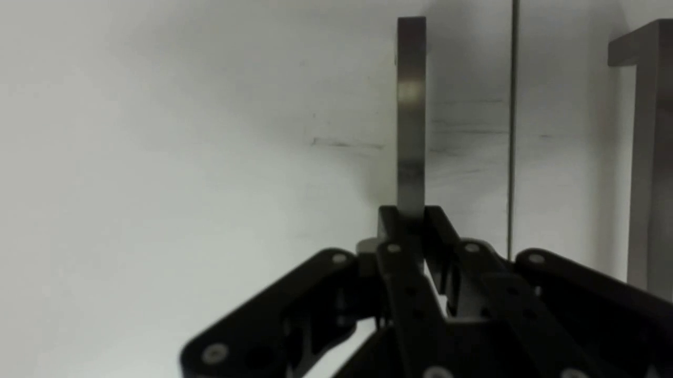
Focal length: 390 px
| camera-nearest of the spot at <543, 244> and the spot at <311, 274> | The spot at <311, 274> |
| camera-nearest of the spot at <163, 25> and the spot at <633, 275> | The spot at <633, 275> |
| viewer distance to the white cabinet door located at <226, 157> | 213 millimeters |
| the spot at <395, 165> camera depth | 208 millimeters |
